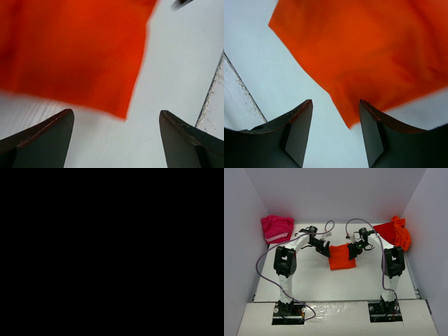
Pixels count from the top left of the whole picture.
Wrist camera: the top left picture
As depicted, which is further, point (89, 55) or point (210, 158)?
point (89, 55)

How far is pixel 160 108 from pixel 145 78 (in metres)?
0.063

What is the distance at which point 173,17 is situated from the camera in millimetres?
307

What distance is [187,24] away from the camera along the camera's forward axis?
0.329m

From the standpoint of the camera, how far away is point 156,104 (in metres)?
0.306

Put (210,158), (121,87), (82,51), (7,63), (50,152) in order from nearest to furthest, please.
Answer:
(210,158) < (50,152) < (7,63) < (82,51) < (121,87)

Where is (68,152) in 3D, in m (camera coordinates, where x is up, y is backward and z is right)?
(-0.083, -0.228, -0.052)

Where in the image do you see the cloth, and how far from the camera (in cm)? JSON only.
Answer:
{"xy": [67, 35], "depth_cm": 18.2}

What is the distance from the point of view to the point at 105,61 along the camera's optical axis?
0.204 metres

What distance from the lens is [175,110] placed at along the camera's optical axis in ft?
1.108

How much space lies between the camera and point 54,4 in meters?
0.173

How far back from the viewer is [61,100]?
0.624ft

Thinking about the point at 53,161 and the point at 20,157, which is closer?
the point at 20,157

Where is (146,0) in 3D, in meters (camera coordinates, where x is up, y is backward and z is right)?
(0.102, -0.233, 0.042)

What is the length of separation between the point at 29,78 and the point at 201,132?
5.82 inches

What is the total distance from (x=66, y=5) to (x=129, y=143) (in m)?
0.204

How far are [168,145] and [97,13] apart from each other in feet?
0.460

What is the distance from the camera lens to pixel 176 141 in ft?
0.336
